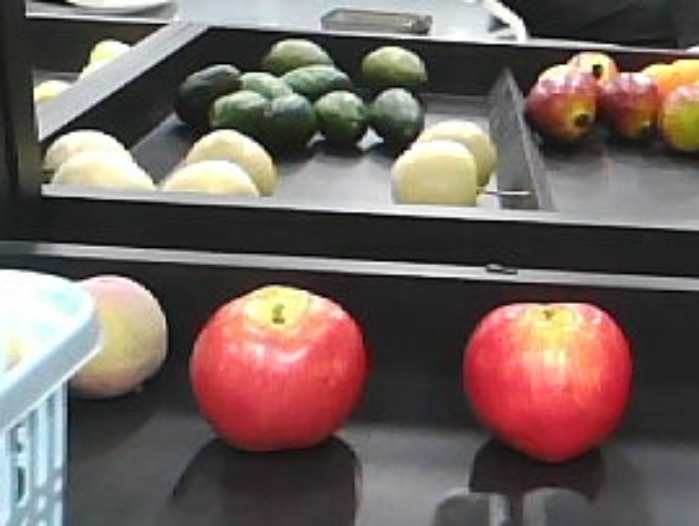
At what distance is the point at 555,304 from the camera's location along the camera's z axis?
757 millimetres

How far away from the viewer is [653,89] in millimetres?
1395

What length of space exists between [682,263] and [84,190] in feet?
1.454

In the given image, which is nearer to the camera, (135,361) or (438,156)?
(135,361)

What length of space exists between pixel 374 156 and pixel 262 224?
41.0 centimetres

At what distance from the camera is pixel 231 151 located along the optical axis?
109.7cm

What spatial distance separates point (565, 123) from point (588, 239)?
18.15 inches

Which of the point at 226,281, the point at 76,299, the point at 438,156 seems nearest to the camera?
the point at 76,299

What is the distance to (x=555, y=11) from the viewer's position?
10.302 feet

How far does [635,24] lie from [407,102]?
6.241ft

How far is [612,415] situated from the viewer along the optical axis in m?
0.724

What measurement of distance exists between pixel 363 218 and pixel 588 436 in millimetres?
287

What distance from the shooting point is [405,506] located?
694mm

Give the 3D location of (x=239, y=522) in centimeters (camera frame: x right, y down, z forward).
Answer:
(-5.7, 13.6, 68.2)

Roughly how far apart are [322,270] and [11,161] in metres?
0.239

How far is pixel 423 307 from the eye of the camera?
83.6cm

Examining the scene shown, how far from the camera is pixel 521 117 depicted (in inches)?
53.24

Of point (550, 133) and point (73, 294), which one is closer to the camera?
point (73, 294)

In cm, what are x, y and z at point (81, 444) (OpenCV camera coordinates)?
(-15.1, 10.4, 76.0)

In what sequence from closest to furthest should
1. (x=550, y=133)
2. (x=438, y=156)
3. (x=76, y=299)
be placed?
1. (x=76, y=299)
2. (x=438, y=156)
3. (x=550, y=133)

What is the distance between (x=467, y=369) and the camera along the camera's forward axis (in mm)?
751

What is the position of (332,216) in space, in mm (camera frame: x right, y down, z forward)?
(-12, -34, 944)
